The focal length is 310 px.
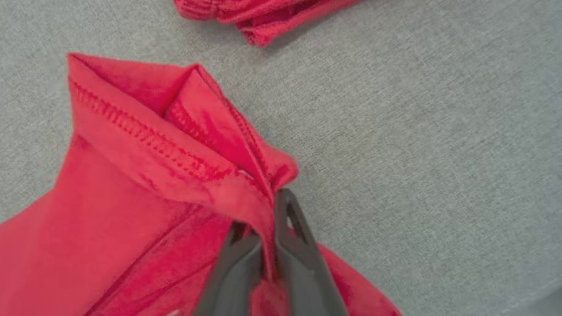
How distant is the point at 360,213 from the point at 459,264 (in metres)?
0.055

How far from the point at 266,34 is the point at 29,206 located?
0.166 m

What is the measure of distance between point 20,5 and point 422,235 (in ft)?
0.921

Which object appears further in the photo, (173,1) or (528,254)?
(173,1)

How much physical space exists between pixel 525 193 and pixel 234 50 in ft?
0.550

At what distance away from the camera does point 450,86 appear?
0.167m

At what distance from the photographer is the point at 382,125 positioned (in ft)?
0.542

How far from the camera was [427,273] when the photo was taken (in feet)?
0.521

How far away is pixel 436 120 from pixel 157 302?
173 millimetres

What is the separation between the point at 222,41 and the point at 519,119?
161 mm

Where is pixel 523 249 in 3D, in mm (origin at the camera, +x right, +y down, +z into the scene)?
(120, 46, 157)

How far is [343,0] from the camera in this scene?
16.3 centimetres

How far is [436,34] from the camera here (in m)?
0.169

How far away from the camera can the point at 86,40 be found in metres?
0.177

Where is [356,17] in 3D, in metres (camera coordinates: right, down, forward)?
(0.040, -0.076, 0.172)

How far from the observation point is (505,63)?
16.6 centimetres

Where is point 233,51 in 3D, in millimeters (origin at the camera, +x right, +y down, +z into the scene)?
(-27, -59, 171)

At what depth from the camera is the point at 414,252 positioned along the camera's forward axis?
0.161m

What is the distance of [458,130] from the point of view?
164mm
